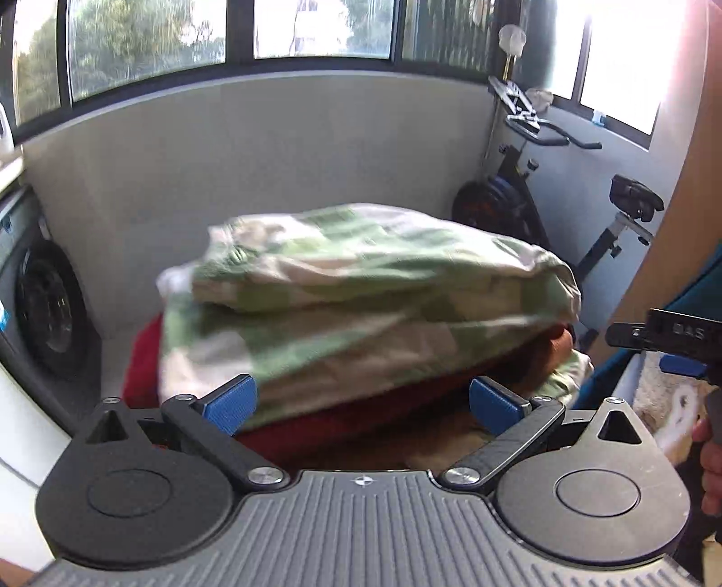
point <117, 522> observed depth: 37 millimetres.
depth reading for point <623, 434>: 72 millimetres.
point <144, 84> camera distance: 852 millimetres.
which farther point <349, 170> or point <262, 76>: Point <349, 170>.
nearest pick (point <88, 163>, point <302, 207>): Point <88, 163>.
